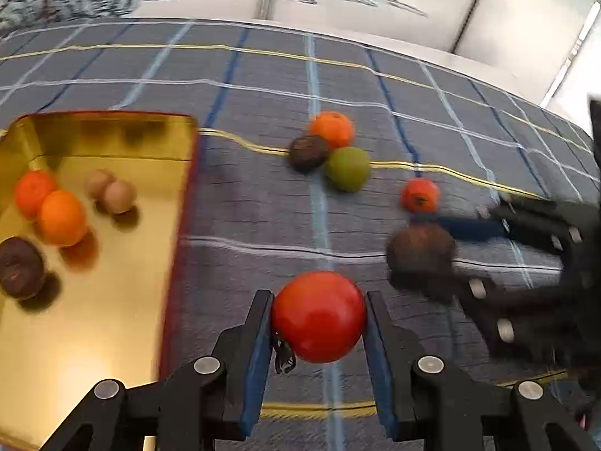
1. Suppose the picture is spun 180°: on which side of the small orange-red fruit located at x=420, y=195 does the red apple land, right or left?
right
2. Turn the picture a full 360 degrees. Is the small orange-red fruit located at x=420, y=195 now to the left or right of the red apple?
right
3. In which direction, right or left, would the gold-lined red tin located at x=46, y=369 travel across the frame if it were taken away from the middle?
left
